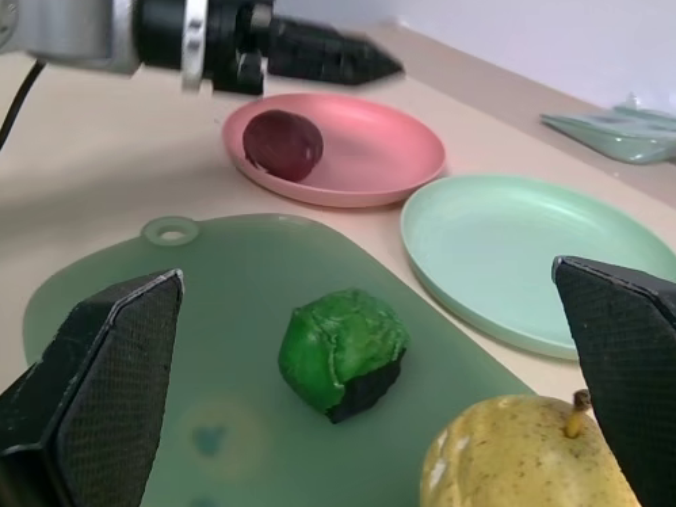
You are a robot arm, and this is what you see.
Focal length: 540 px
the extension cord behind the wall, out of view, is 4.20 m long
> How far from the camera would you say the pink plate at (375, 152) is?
~49.7 cm
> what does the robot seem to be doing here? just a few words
picking up or sorting produce
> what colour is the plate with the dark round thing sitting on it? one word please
pink
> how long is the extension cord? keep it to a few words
4.20 m
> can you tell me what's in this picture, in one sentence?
a gripper's two dark fingers reach over a table with a green cutting board, a green roundish object with a black patch, a yellow pear-like fruit and a couple of plates, with another robot arm at the top.
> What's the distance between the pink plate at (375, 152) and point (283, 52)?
~20.2 cm
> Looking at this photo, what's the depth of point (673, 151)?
~58.4 cm
